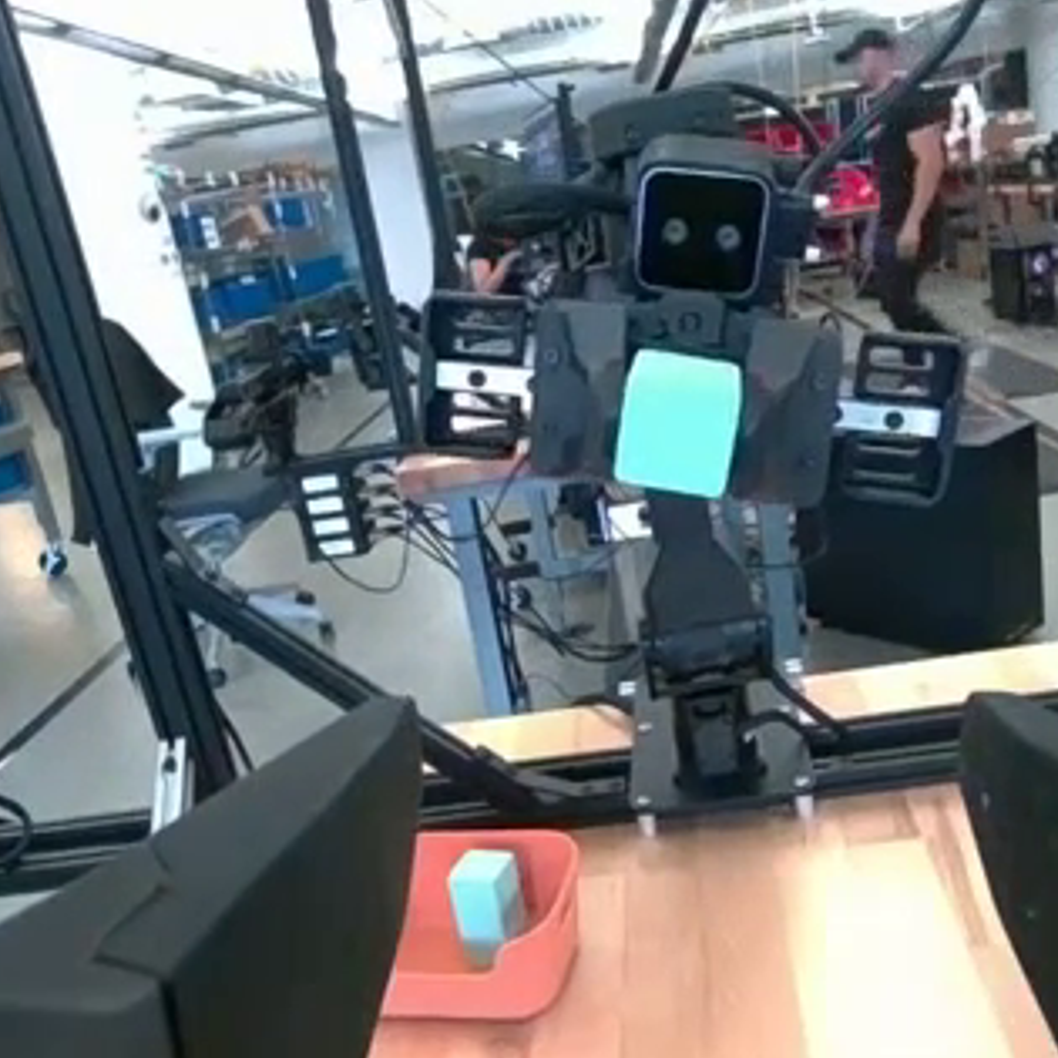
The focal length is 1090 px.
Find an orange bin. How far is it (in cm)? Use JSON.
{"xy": [434, 989], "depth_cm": 57.8}
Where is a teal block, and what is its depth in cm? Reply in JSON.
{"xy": [683, 411], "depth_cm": 30.4}
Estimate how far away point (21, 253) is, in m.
0.644
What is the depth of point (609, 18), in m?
4.686
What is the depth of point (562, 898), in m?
0.583
